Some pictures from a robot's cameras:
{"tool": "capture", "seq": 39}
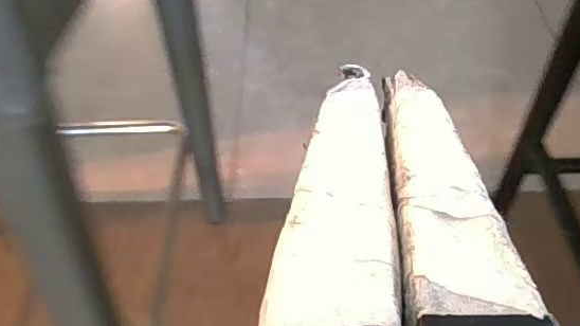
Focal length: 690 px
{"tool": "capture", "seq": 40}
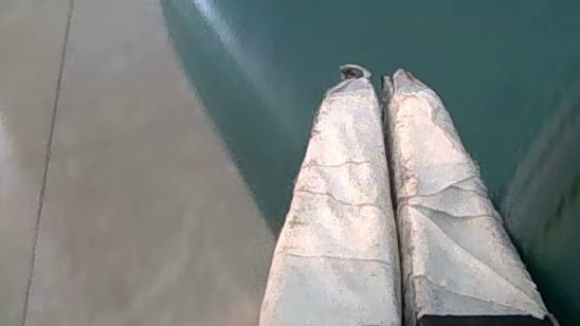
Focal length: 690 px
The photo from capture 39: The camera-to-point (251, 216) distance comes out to 3 ft.
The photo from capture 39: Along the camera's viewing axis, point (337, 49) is 4 ft out.
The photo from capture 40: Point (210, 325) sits 3 ft from the camera.
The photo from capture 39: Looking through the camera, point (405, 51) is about 4 ft away.
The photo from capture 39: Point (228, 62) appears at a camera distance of 4 ft.
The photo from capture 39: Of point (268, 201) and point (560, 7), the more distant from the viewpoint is point (560, 7).
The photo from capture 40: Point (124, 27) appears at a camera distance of 5 ft.
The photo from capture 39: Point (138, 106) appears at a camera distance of 4 ft.
